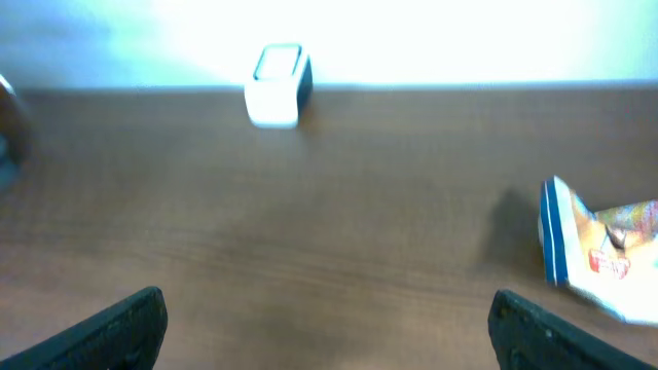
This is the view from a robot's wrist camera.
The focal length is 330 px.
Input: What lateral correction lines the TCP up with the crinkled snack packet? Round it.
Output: Probably 7 inches right.
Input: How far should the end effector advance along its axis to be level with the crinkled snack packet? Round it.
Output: The crinkled snack packet: 5 inches.
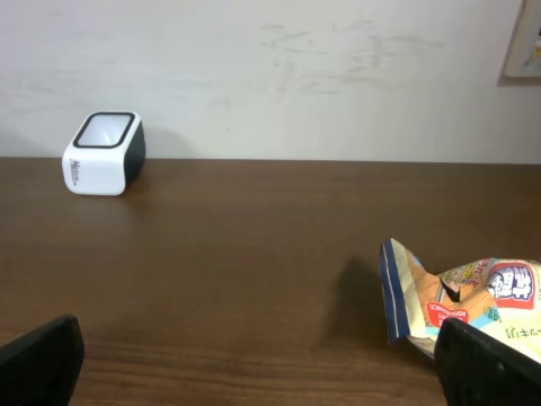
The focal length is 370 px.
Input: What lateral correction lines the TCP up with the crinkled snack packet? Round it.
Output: Probably 8 inches right.
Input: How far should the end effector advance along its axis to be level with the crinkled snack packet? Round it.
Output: The crinkled snack packet: 6 inches.
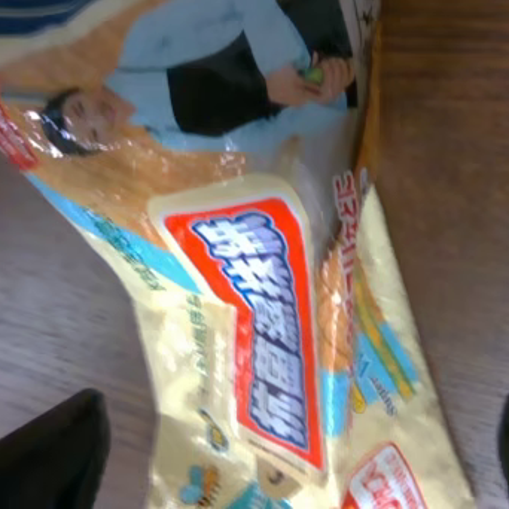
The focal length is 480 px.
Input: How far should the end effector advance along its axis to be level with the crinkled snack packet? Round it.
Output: The crinkled snack packet: 2 inches.
